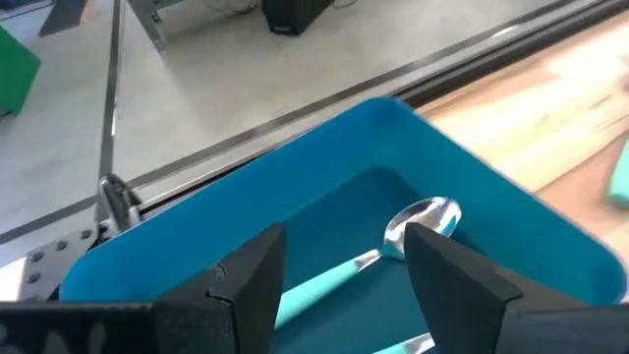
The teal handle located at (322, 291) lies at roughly 220 millimetres from the camera.
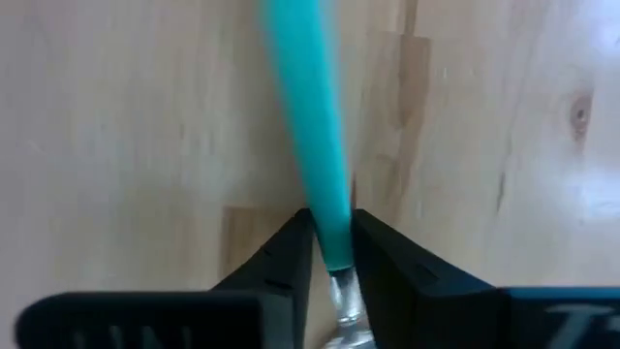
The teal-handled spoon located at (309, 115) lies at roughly 92 millimetres from the camera.
